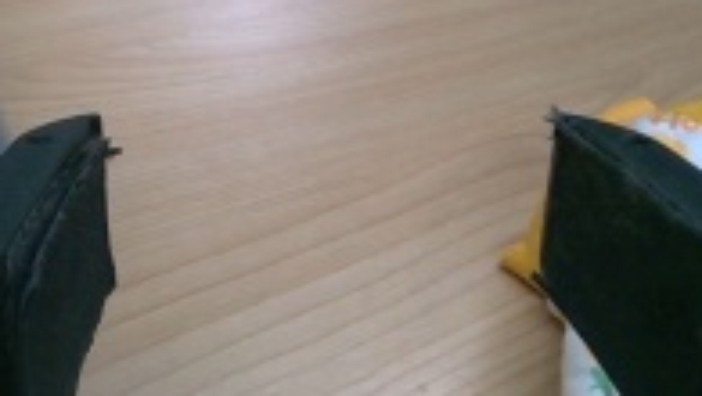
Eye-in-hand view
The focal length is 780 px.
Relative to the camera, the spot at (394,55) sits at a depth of 13 inches.
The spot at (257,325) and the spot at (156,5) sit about 6 inches from each other.
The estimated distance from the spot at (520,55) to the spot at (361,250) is 6 inches.
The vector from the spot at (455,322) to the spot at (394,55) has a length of 5 inches.
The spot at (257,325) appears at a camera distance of 9 inches.
